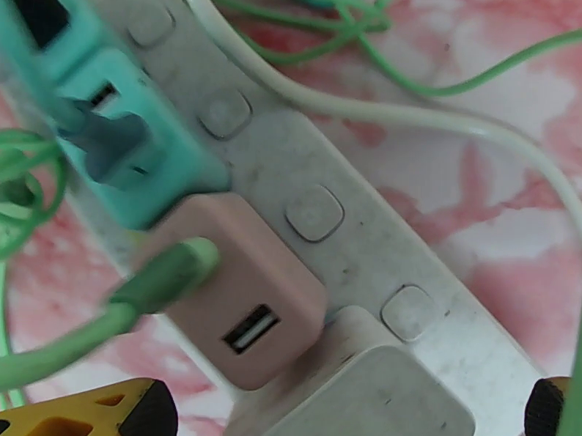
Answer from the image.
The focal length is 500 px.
| the power strip at column 377, row 242 offset left or right | right: 1.7 cm |
| distance from camera to the power strip at column 377, row 242 | 14.8 cm |
| hand lateral shift for the white plug at column 370, row 395 | right: 0.9 cm |
